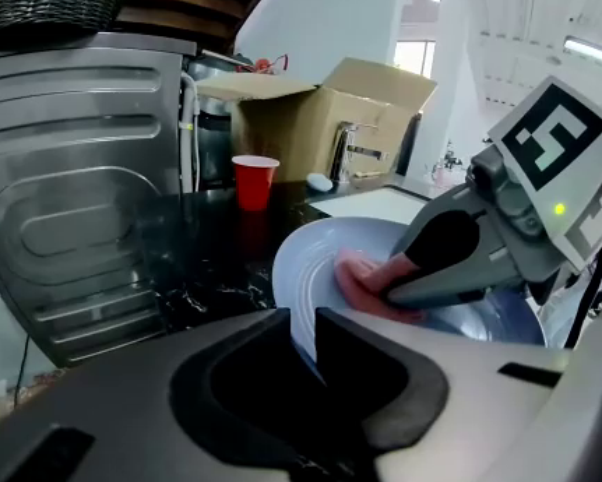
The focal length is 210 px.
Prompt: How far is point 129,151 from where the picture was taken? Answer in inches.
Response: About 13 inches from the camera.

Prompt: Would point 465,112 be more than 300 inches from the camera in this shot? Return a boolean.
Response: false

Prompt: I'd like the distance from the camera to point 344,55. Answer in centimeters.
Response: I'd estimate 97 centimeters.

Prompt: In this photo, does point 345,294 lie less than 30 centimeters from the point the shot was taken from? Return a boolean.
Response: true

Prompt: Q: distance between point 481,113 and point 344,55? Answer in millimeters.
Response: It's about 4096 millimeters.

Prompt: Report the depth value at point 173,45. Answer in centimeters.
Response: 27 centimeters or so.

